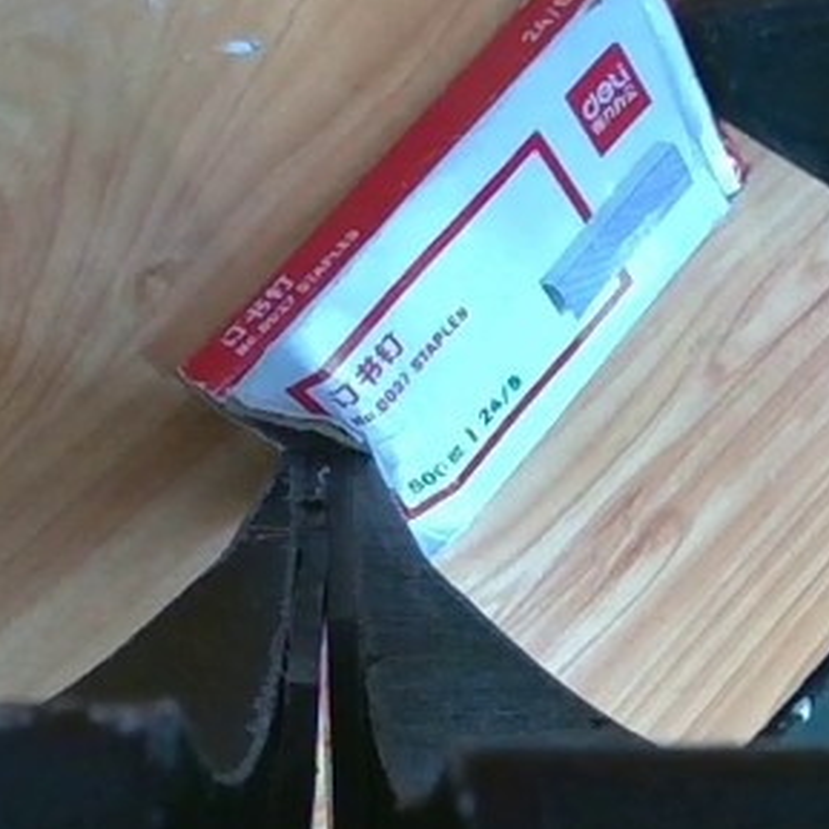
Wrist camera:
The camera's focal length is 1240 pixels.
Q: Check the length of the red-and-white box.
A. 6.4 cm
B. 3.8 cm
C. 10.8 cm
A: A.
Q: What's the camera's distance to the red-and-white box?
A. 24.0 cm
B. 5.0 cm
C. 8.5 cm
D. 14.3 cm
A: D.
